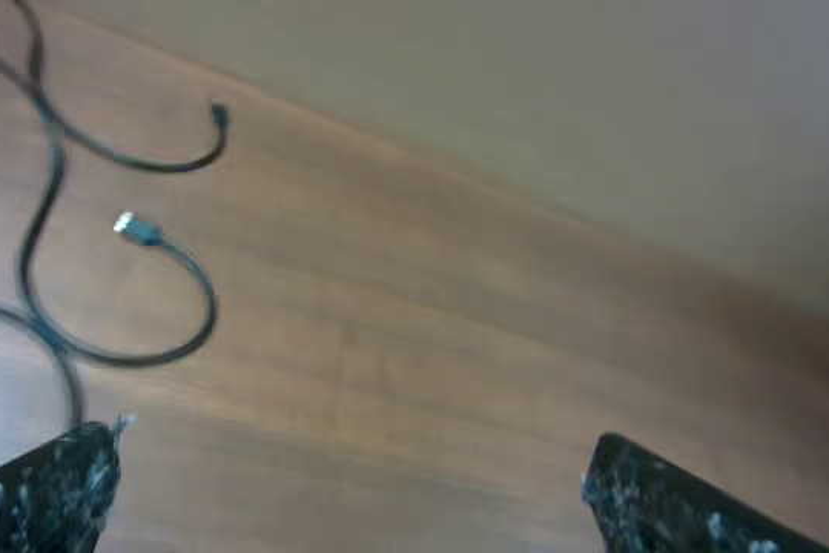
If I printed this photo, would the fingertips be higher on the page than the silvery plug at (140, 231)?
no
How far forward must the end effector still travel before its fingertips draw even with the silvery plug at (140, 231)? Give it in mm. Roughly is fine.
268
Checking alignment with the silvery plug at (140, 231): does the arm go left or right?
left
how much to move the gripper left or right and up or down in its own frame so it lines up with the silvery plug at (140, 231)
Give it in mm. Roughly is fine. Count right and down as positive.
[-160, 56]
